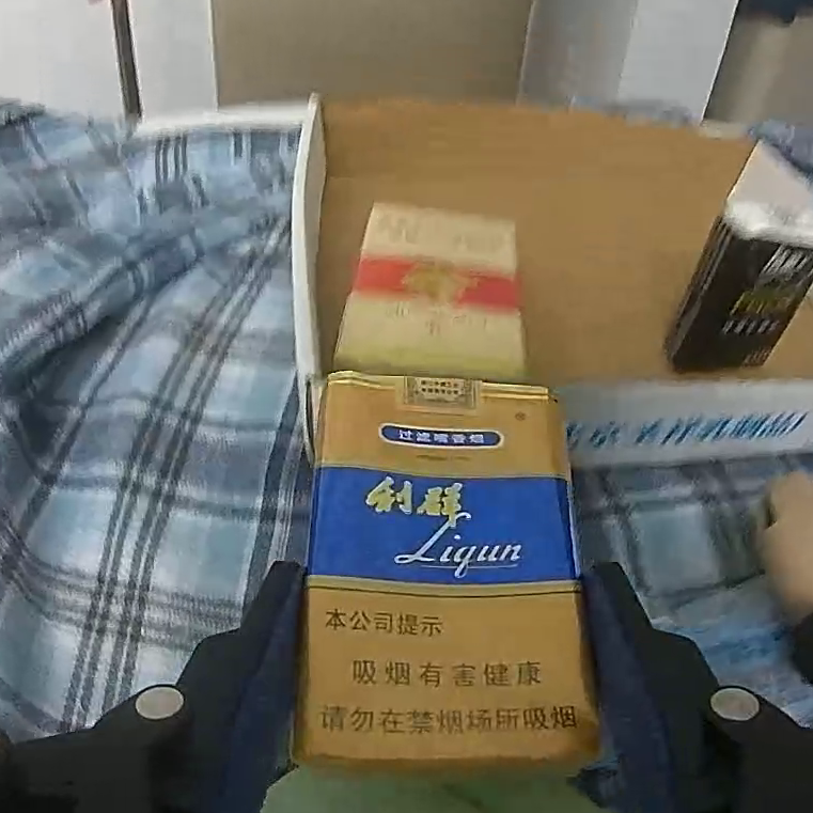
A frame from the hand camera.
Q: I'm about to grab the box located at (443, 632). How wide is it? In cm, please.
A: Roughly 5.0 centimeters.
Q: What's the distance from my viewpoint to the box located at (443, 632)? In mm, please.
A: 111 millimeters, roughly.
